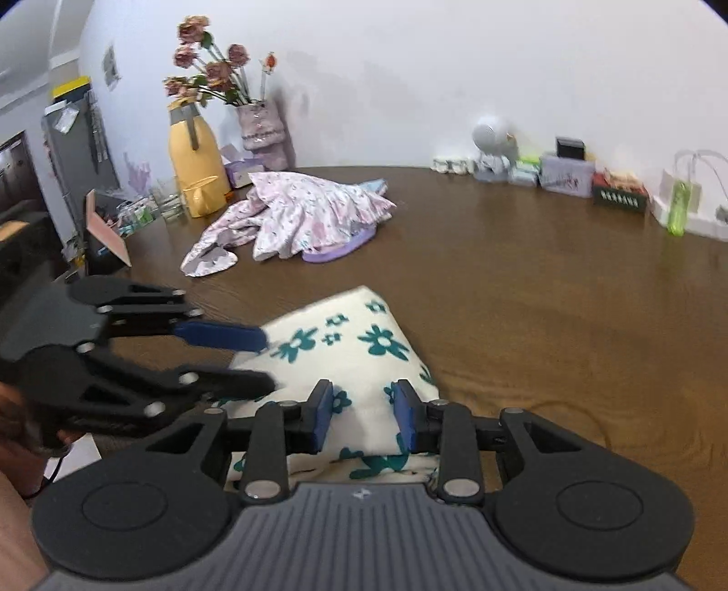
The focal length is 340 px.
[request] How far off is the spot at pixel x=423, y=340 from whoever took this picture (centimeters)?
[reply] 28.2 centimeters
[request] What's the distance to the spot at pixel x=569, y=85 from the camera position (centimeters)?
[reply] 44.3 centimeters
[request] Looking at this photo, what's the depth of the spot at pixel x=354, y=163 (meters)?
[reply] 0.851 meters
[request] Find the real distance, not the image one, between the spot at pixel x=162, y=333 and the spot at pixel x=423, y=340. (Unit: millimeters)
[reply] 200 millimeters
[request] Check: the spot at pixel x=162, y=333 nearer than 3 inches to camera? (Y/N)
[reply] N
